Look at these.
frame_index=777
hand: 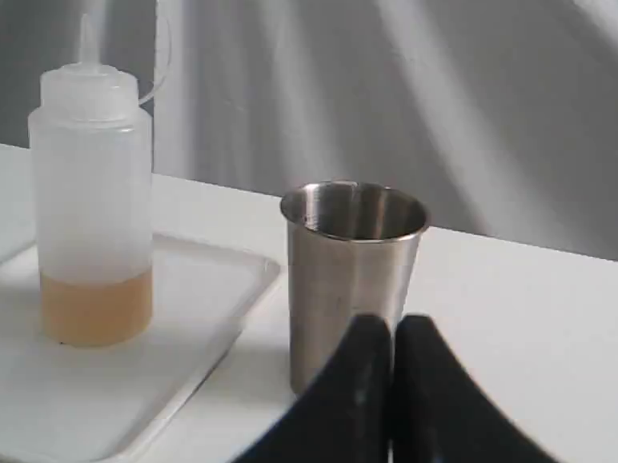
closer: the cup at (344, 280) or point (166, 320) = The cup at (344, 280).
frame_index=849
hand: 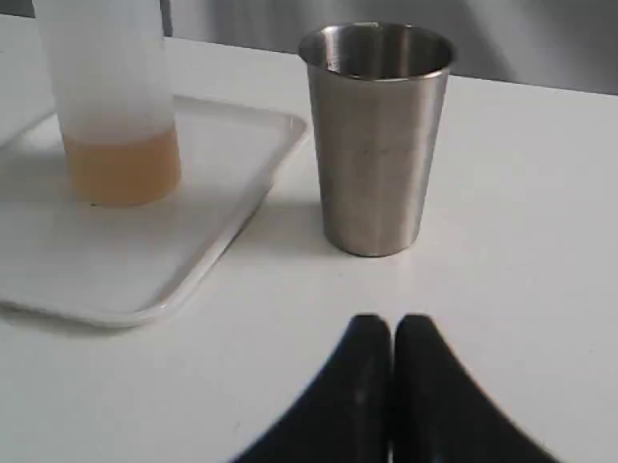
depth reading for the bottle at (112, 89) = 44.8 cm.
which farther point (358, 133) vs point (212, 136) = Point (212, 136).
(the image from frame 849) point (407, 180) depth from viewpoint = 43.2 cm.
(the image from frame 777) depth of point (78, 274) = 47.8 cm.
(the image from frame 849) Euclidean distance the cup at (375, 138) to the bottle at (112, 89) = 16.4 cm.
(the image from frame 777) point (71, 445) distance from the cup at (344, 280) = 17.5 cm.
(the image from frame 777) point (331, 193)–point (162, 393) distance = 16.7 cm.
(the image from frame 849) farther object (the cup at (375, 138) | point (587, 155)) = Point (587, 155).
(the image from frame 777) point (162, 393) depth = 46.4 cm.
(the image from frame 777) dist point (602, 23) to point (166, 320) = 85.2 cm.
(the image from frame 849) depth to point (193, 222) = 48.4 cm.
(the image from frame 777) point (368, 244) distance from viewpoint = 41.1 cm.
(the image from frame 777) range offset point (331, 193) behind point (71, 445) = 7.0 cm.
